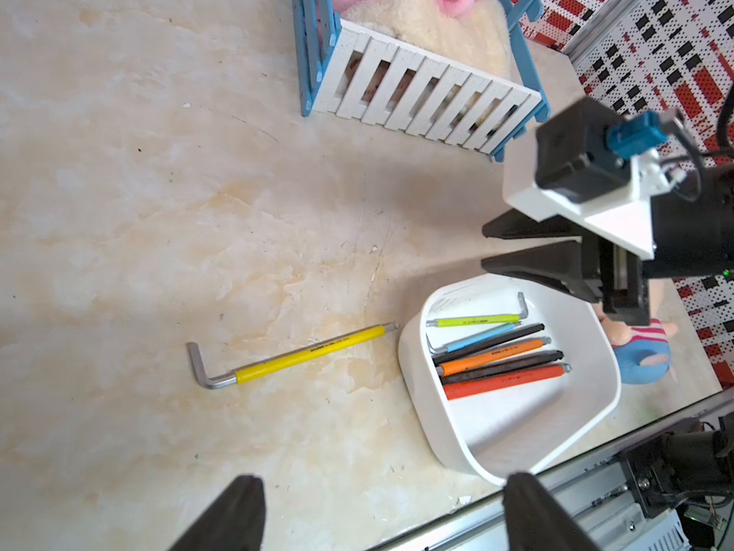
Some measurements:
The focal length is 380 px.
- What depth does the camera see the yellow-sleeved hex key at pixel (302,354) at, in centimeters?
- About 32.5 cm
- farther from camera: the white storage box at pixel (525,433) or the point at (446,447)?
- The white storage box at pixel (525,433)
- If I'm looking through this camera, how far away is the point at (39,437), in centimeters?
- About 24.0 cm
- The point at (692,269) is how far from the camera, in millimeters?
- About 202 mm
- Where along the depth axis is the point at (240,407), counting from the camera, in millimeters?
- About 295 mm
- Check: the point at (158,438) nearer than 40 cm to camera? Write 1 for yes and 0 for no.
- 1
